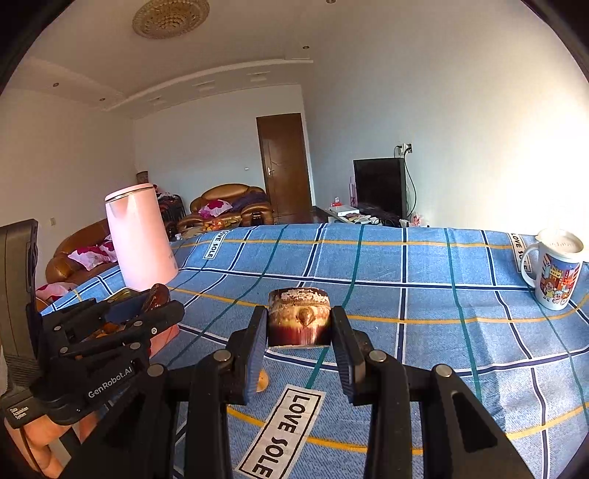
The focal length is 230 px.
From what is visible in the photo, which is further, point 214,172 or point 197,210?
point 214,172

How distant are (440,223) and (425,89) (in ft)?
3.036

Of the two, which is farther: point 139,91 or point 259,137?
point 259,137

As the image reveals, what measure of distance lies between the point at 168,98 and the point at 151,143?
1003 millimetres

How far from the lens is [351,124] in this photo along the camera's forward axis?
222.4 centimetres

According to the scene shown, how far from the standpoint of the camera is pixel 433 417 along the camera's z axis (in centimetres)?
4.6

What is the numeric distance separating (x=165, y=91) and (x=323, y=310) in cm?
438.2

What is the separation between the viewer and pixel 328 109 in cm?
271.3

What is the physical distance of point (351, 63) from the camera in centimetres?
174.2

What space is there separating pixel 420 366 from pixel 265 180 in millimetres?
4372

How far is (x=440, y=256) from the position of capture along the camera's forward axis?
0.308 metres

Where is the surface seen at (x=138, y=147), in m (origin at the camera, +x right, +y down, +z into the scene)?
(-3.202, -2.130, 3.355)

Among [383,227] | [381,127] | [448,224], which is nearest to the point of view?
[383,227]

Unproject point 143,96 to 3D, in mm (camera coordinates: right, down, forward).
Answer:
(-2615, -2669, 2450)

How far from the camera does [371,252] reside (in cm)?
35.7

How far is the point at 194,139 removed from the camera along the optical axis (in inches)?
142.45

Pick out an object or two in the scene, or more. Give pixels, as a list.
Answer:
- small orange fruit (263, 382)

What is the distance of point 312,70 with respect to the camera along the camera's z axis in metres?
2.827
